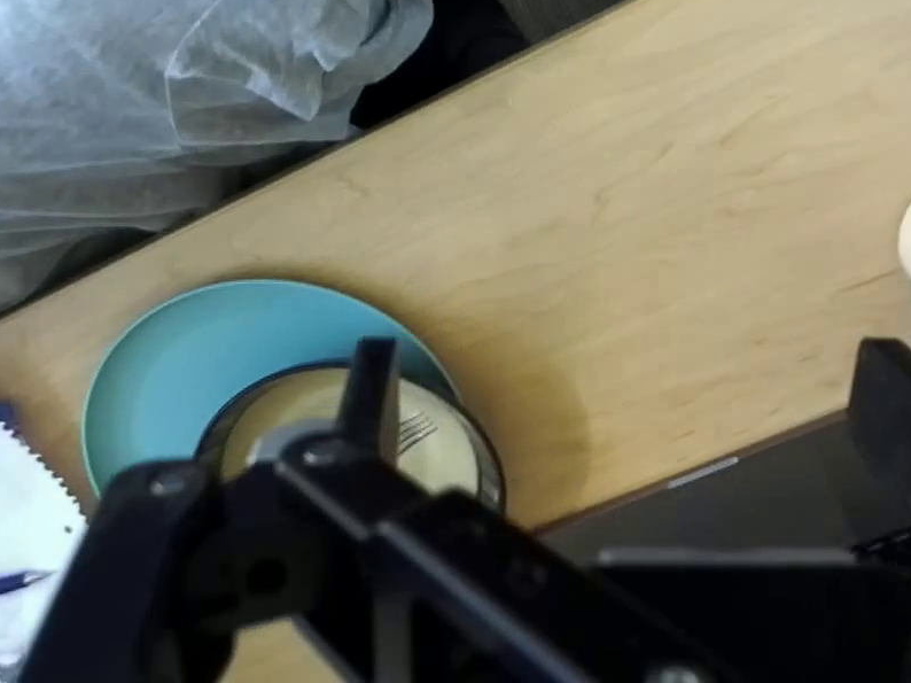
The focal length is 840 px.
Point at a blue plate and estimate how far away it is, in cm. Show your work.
Pixel: (234, 331)
Edges: (84, 407), (401, 326)
Span in the image = sqrt((401 - 84)^2 + (407 - 326)^2) = 327 px
True span ≈ 21.8 cm
Depth = focal length * true span / span in the image = 840 * 21.8 / 327 = 56.0 cm
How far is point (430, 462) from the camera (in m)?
0.574
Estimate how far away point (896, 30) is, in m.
0.487
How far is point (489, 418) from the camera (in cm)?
58.3
